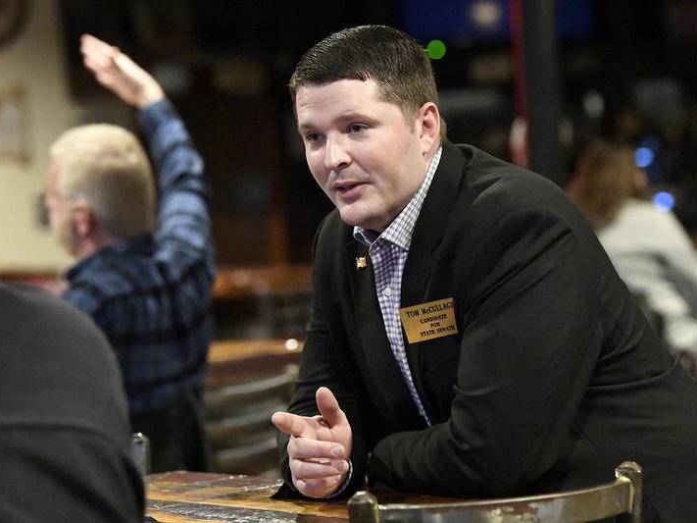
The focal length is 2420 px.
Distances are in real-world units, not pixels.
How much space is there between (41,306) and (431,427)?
184cm

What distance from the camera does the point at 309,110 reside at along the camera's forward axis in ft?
13.7

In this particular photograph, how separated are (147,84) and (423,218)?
2931mm

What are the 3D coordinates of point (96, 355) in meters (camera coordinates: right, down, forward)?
(-0.23, 0.09, 2.24)

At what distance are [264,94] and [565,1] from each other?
2.73 meters

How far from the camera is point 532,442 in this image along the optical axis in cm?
378

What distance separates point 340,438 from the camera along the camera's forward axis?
4102 mm

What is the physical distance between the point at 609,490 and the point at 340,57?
1121 millimetres

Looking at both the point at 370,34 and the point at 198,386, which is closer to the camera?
the point at 370,34

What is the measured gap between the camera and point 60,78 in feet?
58.0

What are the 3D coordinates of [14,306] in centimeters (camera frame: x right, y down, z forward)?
(-31, 4, 223)

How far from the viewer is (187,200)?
7.13m

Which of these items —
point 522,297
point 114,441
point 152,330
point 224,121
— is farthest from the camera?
point 224,121

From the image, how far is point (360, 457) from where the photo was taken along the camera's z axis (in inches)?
165

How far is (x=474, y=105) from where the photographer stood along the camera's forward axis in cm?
2229

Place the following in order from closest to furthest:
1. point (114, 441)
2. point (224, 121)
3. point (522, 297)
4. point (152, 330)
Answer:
point (114, 441) → point (522, 297) → point (152, 330) → point (224, 121)

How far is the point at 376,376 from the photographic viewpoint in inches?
169

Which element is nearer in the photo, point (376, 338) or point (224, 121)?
point (376, 338)

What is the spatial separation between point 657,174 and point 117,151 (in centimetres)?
1652

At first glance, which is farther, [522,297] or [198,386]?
[198,386]

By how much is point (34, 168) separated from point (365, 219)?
1332cm

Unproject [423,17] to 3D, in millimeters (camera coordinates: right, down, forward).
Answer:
(618, -2026, 20108)

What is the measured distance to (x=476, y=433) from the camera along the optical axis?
12.4 ft
